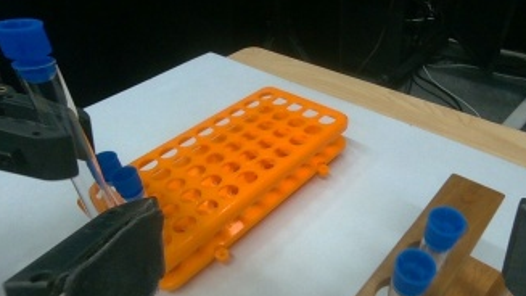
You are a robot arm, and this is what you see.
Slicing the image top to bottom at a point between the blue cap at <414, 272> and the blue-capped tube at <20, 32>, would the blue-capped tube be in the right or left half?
left
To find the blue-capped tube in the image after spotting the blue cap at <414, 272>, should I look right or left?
left
